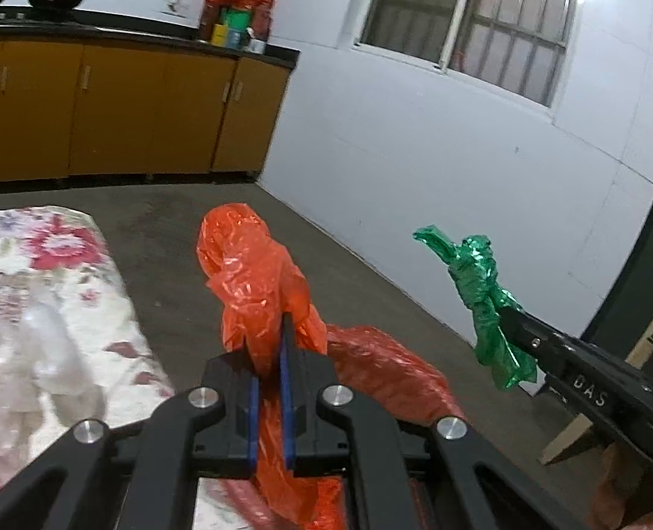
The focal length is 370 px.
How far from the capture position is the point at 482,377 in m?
1.324

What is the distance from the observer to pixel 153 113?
151.1 centimetres

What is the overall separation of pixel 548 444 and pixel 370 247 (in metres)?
1.218

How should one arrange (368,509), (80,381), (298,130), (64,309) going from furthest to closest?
(298,130), (64,309), (80,381), (368,509)

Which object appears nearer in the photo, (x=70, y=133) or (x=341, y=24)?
(x=70, y=133)

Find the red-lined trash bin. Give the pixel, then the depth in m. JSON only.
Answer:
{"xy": [391, 378], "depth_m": 0.440}

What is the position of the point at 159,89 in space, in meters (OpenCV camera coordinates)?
(-0.762, -0.823, 1.459)

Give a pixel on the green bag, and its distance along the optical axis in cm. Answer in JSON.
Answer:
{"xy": [487, 306], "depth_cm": 21.1}

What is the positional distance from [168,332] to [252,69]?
1.454 m

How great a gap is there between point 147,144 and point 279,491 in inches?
71.87

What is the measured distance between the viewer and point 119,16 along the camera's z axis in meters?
1.472

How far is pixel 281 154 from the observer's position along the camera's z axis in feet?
6.848

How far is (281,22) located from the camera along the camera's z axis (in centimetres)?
191.0

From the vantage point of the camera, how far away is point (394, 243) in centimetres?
169.2

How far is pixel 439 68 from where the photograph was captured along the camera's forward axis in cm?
144.5

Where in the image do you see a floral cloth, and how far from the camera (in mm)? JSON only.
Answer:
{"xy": [127, 312], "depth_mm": 343}

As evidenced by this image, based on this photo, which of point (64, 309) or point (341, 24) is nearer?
point (64, 309)

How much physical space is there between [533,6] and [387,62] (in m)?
0.804

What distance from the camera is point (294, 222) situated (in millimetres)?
1943

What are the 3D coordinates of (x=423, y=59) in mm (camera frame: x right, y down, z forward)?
(527, -1015, 1625)

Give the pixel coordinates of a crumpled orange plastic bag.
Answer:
(256, 282)
